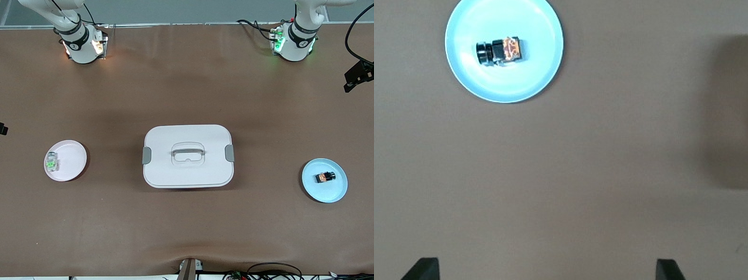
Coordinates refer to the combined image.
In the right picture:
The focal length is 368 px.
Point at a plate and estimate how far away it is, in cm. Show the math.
Location: (540, 72)
Edges: (445, 42), (563, 42)
Span in the image = 563 − 445 = 118 px
Actual span ≈ 18.6 cm
Depth = focal length × actual span / span in the image = 368 × 18.6 / 118 = 58.0 cm
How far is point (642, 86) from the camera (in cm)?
60.3
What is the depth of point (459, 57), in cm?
58.5
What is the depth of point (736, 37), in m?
0.594
